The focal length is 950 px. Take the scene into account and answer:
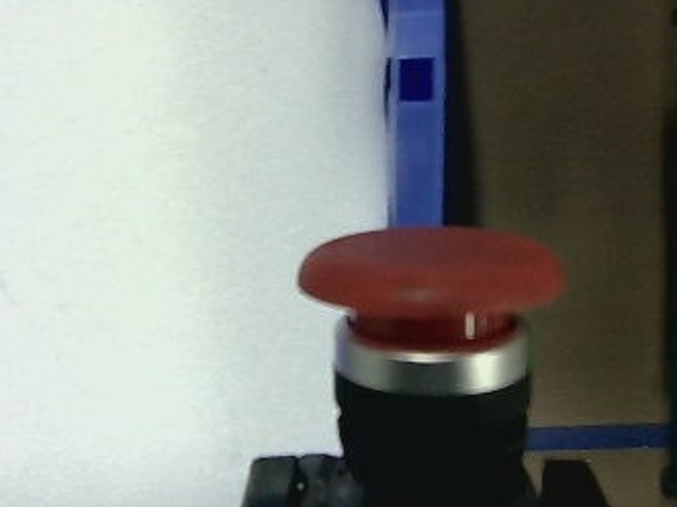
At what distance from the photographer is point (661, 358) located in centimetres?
37.4

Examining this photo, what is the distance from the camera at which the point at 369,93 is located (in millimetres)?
326

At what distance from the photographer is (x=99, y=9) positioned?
1.072 feet

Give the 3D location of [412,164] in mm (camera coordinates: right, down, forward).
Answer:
(18, -21, 225)

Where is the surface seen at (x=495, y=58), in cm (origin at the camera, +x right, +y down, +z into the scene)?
(6.0, -7.4, 35.3)

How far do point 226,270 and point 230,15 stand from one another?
91mm

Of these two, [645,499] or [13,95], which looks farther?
[645,499]

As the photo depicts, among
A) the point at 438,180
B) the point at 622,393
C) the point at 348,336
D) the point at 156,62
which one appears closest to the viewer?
the point at 348,336

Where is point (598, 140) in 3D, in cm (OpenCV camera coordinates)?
(9.9, -4.3, 35.7)

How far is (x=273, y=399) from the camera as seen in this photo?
1.154 feet

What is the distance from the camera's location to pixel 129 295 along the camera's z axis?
0.347 meters

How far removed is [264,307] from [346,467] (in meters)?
0.194

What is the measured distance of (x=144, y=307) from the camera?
1.139 feet

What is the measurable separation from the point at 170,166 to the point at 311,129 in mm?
52

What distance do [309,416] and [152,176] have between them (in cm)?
10.4

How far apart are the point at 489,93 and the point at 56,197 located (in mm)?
164

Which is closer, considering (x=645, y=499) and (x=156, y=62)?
(x=156, y=62)

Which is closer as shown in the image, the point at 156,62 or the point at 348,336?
the point at 348,336

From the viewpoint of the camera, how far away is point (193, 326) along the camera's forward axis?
1.141 feet

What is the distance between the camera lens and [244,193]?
13.25 inches

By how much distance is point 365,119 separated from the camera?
328mm

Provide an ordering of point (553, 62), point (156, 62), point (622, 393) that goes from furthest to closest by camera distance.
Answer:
point (622, 393)
point (553, 62)
point (156, 62)

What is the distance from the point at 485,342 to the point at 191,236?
214 millimetres
